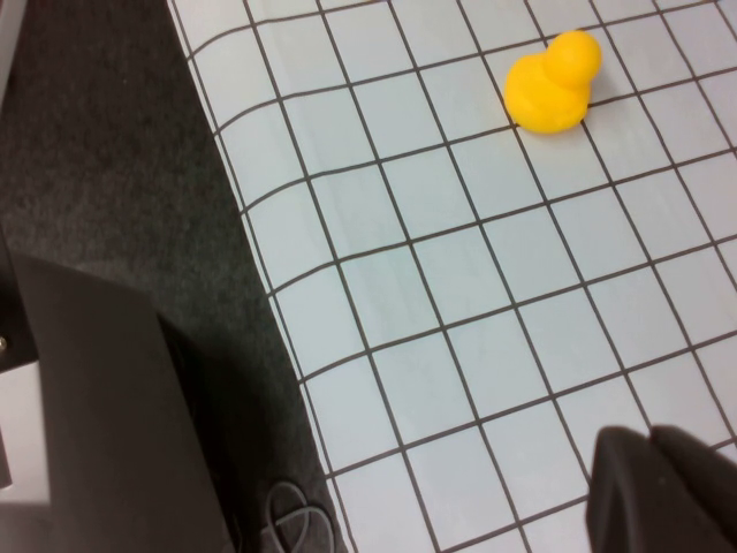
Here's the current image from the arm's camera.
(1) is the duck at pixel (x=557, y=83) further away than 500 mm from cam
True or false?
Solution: false
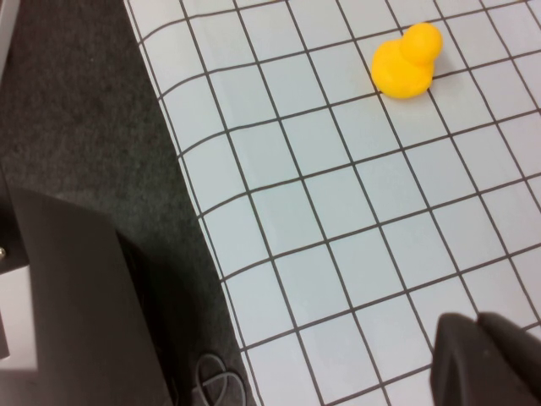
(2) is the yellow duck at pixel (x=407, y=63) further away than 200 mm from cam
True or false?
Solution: true
